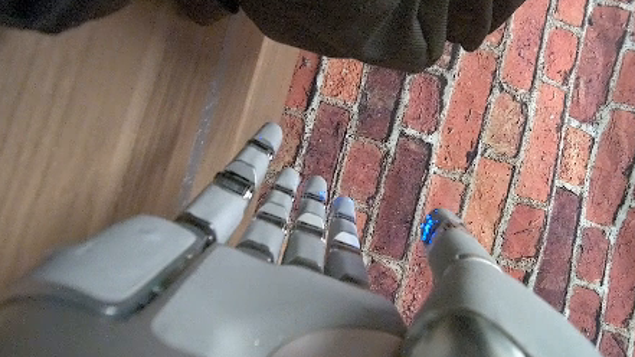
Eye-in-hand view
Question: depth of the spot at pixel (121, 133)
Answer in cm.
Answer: 16 cm

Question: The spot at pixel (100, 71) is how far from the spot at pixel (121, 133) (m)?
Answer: 0.03 m

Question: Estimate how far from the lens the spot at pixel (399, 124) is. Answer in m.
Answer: 0.52 m

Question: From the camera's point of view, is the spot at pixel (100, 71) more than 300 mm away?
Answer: no

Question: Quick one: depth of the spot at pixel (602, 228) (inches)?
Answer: 20 in

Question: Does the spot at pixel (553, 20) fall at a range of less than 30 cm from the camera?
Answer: no

